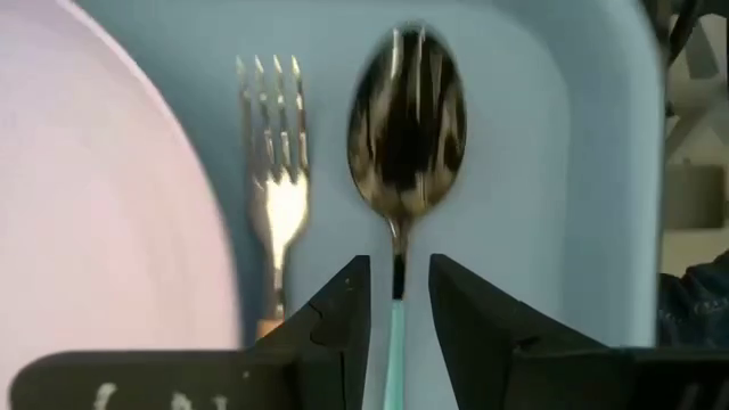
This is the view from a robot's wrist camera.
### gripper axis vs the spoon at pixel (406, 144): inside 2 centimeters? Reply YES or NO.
NO

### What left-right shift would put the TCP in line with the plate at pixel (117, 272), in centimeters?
left 10.3 centimeters

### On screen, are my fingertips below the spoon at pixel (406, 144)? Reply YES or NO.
YES

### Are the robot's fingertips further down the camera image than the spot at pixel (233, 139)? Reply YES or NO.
YES

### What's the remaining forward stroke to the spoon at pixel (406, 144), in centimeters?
2.7 centimeters

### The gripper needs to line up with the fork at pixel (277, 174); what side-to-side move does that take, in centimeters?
left 4.5 centimeters

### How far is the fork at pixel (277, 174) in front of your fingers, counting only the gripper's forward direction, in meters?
0.040 meters

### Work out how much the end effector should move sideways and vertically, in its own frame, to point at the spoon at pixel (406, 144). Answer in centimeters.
right 0.3 centimeters; up 3.4 centimeters

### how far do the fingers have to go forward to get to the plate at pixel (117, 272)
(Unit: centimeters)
2.2 centimeters

